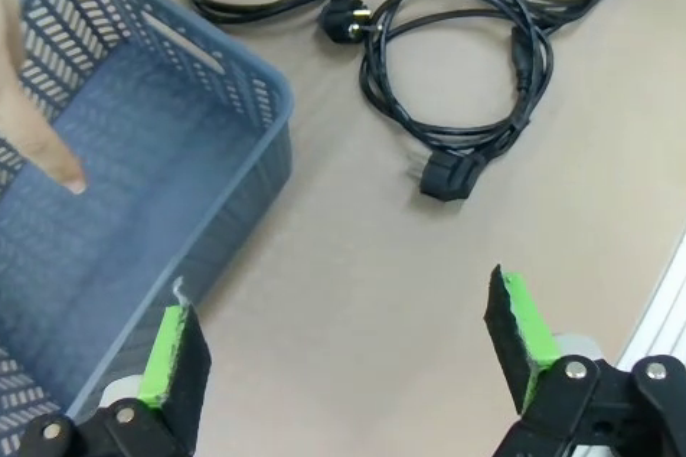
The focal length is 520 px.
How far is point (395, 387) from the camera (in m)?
0.36
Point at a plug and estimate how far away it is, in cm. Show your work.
Pixel: (450, 176)
Endpoints: (425, 164), (475, 183)
Apparent size = √((475 − 425)² + (183 − 164)²) = 53 px
Physical size ≈ 4.0 cm
Distance = focal length × physical size ÷ apparent size = 520 × 4.0 ÷ 53 = 39.2 cm
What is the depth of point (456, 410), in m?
0.36
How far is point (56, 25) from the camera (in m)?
0.35
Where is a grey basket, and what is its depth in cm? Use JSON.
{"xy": [33, 289], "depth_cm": 37.4}
